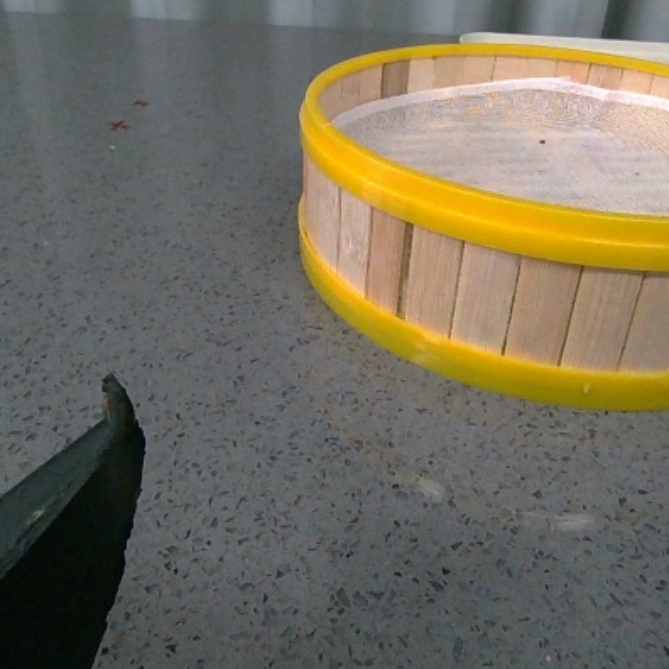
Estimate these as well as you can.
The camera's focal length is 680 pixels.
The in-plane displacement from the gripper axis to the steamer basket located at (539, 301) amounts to 4.6 centimetres to the right and 3.4 centimetres down.
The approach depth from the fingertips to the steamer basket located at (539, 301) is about 9.5 centimetres.
